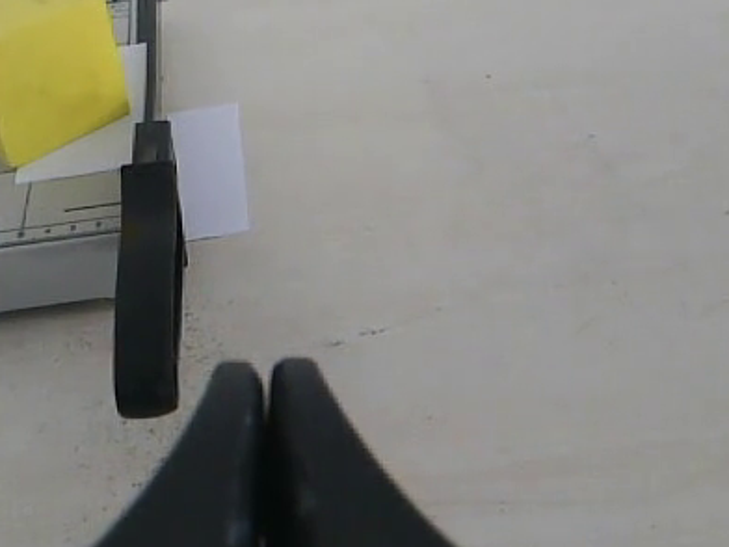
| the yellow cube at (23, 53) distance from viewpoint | 14 in. |
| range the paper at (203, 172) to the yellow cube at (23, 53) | 4 in. |
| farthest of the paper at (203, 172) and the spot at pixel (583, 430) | The paper at (203, 172). |
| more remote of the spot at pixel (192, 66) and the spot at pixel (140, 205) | The spot at pixel (192, 66). |
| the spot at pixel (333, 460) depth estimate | 4 in. |
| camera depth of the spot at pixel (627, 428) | 13 in. |
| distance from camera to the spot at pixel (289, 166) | 17 in. |
